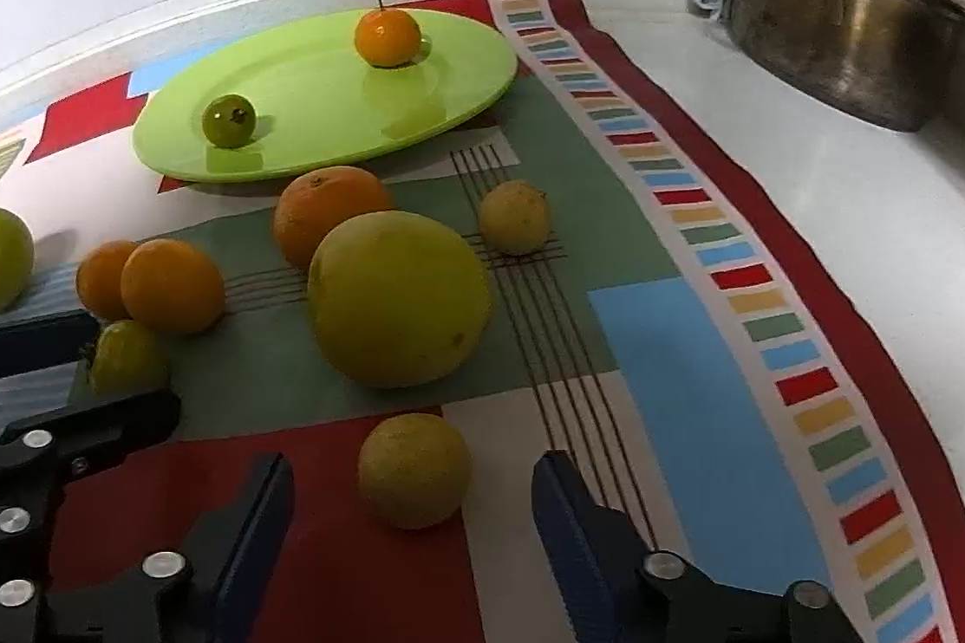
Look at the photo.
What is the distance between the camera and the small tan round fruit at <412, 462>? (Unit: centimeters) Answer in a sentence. The depth of the small tan round fruit at <412, 462> is 11.6 centimeters.
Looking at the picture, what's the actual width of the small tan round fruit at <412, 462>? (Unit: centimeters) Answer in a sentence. To fit around the small tan round fruit at <412, 462>, the fingers should spread 2.6 centimeters.
